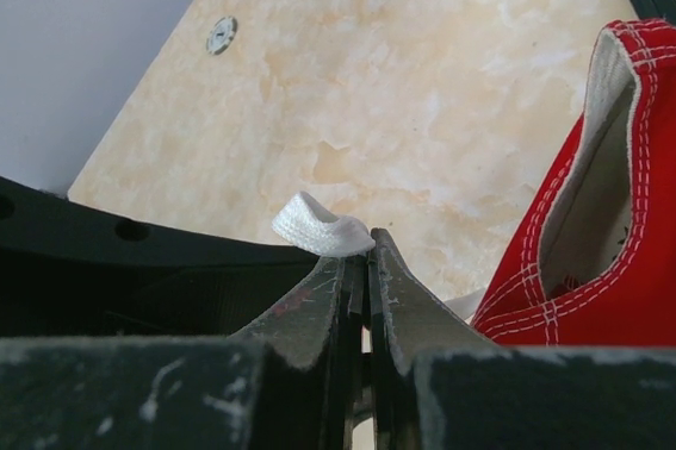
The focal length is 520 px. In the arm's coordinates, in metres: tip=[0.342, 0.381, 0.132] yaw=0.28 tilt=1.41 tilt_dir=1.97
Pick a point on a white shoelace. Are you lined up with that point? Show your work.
White shoelace: pixel (321, 232)
Where the gripper would land if it went straight down: (365, 238)
Gap right in the picture ≈ 0.002 m
Gap up in the picture ≈ -0.005 m
Picture right, in the arm's axes = (cos(yaw), sin(yaw)) = (cos(0.28), sin(0.28)) = (0.961, 0.276)
Picture up, in the arm's axes = (-sin(yaw), cos(yaw)) = (-0.276, 0.961)
Move = gap right * picture right + gap up * picture up = 0.002 * (0.961, 0.276) + (-0.005) * (-0.276, 0.961) = (0.003, -0.004) m
Target = tip + move = (0.342, 0.381) + (0.003, -0.004) = (0.345, 0.377) m
Distance to move = sqrt(0.003^2 + (-0.004)^2) = 0.005 m
Lined up (within 0.02 m)? 0.005 < 0.02, so yes
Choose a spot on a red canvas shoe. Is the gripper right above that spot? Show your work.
Red canvas shoe: pixel (658, 223)
Where the gripper would land if it went straight down: (365, 238)
Gap right in the picture ≈ 0.072 m
Gap up in the picture ≈ 0.001 m
Picture right, in the arm's axes = (cos(yaw), sin(yaw)) = (cos(0.28), sin(0.28)) = (0.961, 0.276)
Picture up, in the arm's axes = (-sin(yaw), cos(yaw)) = (-0.276, 0.961)
Move = gap right * picture right + gap up * picture up = 0.072 * (0.961, 0.276) + 0.001 * (-0.276, 0.961) = (0.069, 0.021) m
Target = tip + move = (0.342, 0.381) + (0.069, 0.021) = (0.411, 0.402) m
Distance to move = sqrt(0.069^2 + 0.021^2) = 0.072 m
Lined up (within 0.02 m)? 0.072 >= 0.02, so no
